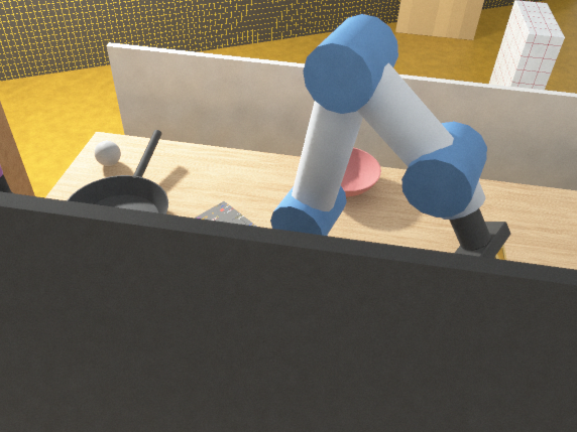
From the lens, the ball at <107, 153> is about 1.39 m away.
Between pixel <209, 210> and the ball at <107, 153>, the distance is 0.33 m.
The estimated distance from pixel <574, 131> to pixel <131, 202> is 1.22 m.
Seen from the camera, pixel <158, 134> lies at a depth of 1.43 m.
